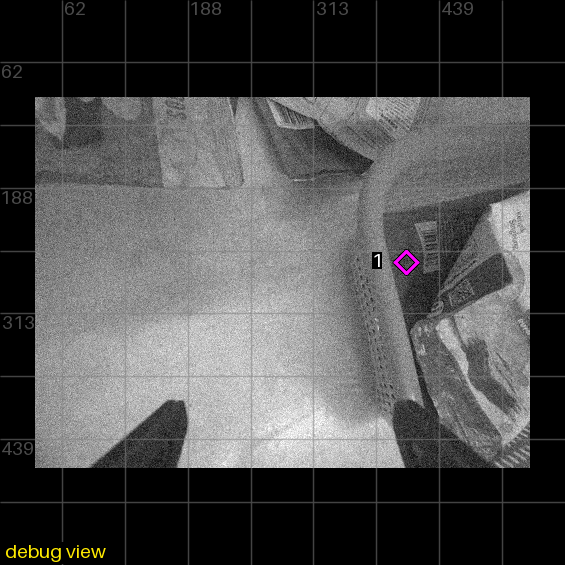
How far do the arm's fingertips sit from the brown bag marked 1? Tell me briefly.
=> From the fingertips, the distance to the brown bag marked 1 comes to 8.3 inches.
